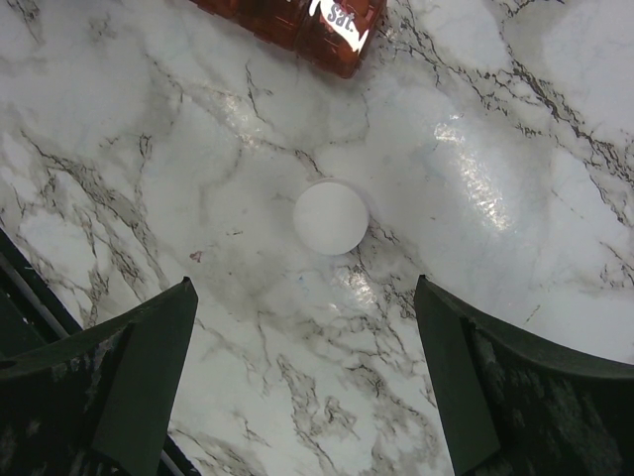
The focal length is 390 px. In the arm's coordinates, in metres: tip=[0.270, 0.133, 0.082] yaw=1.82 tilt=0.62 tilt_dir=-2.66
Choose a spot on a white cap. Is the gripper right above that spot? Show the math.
White cap: at (331, 217)
Going straight down, the gripper lands at: (326, 247)
Error right in the picture ≈ 0.003 m
Error up in the picture ≈ 0.016 m
Picture right, in the arm's axes = (cos(yaw), sin(yaw)) = (cos(1.82), sin(1.82)) = (-0.247, 0.969)
Picture up, in the arm's axes = (-sin(yaw), cos(yaw)) = (-0.969, -0.247)
Move = error right · picture right + error up · picture up = 0.003 · (-0.247, 0.969) + 0.016 · (-0.969, -0.247) = (-0.016, -0.001) m
New position = tip + move = (0.270, 0.133) + (-0.016, -0.001) = (0.254, 0.132) m
Length of the move = √((-0.016)² + (-0.001)²) = 0.016 m
Lined up (within 0.02 m)? 0.016 < 0.02, so yes
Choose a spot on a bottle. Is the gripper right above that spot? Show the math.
Bottle: at (329, 32)
Going straight down, the gripper lands at: (326, 247)
Error right in the picture ≈ 0.005 m
Error up in the picture ≈ 0.099 m
Picture right, in the arm's axes = (cos(yaw), sin(yaw)) = (cos(1.82), sin(1.82)) = (-0.247, 0.969)
Picture up, in the arm's axes = (-sin(yaw), cos(yaw)) = (-0.969, -0.247)
Move = error right · picture right + error up · picture up = 0.005 · (-0.247, 0.969) + 0.099 · (-0.969, -0.247) = (-0.097, -0.020) m
New position = tip + move = (0.270, 0.133) + (-0.097, -0.020) = (0.173, 0.113) m
Length of the move = √((-0.097)² + (-0.020)²) = 0.099 m
Lined up (within 0.02 m)? 0.099 ≥ 0.02, so no
